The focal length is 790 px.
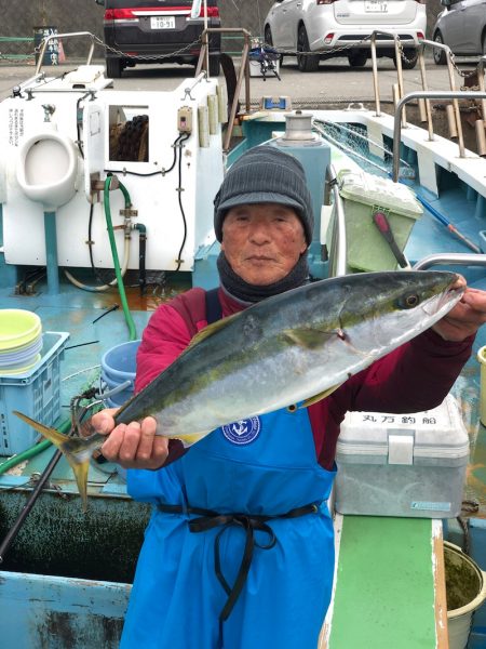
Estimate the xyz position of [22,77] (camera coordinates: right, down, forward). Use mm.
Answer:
(-5196, -5806, 18641)

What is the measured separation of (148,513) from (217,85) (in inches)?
184

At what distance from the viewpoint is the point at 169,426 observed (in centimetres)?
185

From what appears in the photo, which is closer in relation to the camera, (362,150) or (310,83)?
(362,150)

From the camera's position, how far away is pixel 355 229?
4.54 meters

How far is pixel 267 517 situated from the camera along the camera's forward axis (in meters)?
2.25

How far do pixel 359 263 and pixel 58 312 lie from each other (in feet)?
9.87

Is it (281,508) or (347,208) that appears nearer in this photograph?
(281,508)

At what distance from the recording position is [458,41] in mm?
18062

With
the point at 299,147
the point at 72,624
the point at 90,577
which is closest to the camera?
the point at 72,624

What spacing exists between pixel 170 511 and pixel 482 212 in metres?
6.72

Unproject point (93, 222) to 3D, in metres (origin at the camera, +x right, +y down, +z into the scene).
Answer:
(-1.27, -0.87, 6.75)

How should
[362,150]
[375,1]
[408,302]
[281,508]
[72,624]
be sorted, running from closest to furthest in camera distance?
[408,302] < [281,508] < [72,624] < [362,150] < [375,1]

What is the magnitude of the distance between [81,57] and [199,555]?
25008 mm

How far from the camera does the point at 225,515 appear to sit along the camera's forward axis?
7.43 feet

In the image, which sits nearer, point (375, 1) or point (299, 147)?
point (299, 147)

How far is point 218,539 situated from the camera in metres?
2.22

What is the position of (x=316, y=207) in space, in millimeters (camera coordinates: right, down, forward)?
(623, -987, 6676)

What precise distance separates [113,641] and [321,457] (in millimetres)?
2052

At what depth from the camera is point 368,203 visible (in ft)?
14.8

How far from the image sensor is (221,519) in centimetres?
225

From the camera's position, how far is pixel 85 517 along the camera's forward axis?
4133mm

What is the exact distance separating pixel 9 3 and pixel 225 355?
2668cm
